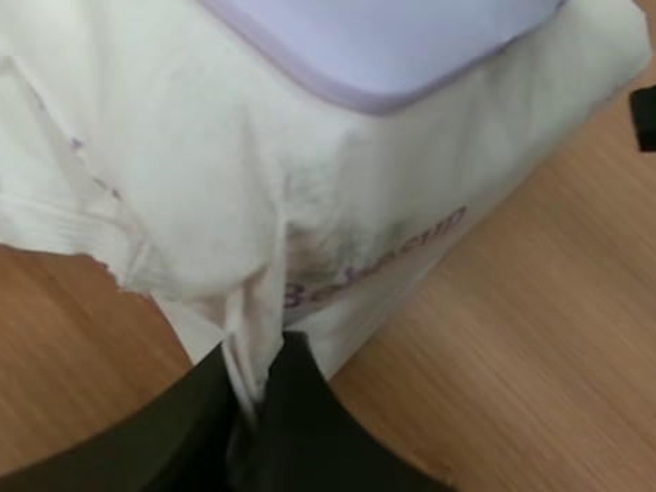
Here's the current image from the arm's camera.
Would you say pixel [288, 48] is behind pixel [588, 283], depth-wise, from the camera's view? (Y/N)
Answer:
N.
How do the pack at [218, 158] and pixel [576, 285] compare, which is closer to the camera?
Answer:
The pack at [218, 158].
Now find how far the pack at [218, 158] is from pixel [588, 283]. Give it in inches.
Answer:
6.5 in.
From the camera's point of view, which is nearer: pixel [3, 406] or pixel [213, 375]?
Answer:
Pixel [213, 375].
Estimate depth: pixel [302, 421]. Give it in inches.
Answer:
3.0 in.
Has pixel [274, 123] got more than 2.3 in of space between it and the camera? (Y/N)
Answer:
Y.
